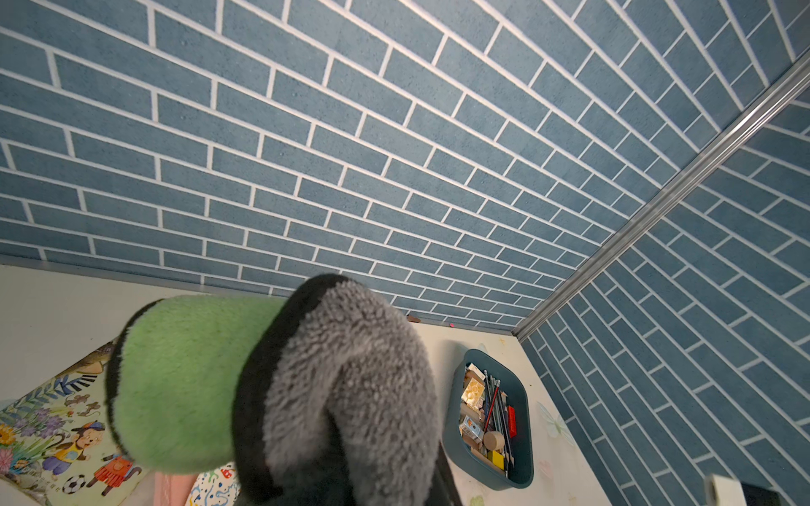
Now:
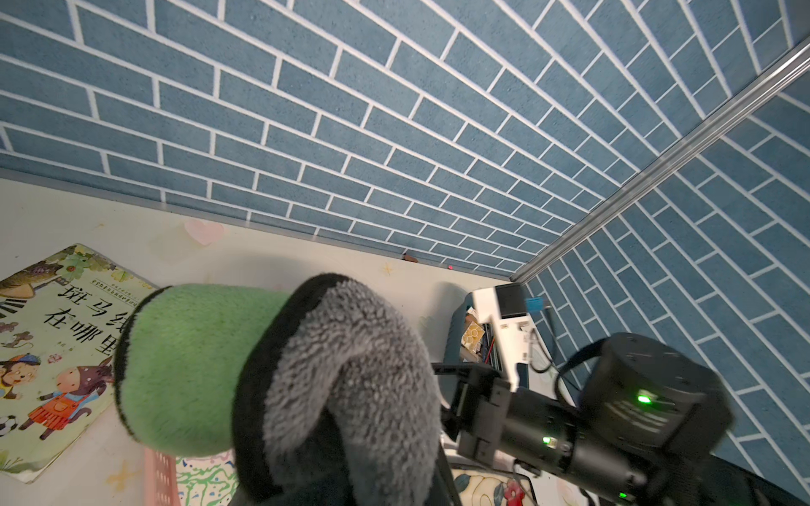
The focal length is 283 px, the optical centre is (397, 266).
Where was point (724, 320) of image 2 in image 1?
[715, 368]
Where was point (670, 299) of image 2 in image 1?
[662, 349]
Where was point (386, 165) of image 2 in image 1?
[386, 242]
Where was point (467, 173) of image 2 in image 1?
[457, 244]
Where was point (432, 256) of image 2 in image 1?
[433, 316]
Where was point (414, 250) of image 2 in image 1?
[416, 311]
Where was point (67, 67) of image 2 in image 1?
[148, 195]
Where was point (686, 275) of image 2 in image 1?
[672, 326]
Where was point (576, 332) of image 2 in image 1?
[580, 384]
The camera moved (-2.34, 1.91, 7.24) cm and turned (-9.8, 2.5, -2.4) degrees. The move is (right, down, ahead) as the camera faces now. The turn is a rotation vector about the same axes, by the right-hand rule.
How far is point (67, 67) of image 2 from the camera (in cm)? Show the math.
In image 1: (148, 195)
Lens distortion: small, but non-square pixels can throw off triangulation
Depth ≈ 30.9 cm
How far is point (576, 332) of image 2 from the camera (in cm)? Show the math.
In image 1: (580, 384)
Lens distortion: small, but non-square pixels can throw off triangulation
Depth ≈ 73.6 cm
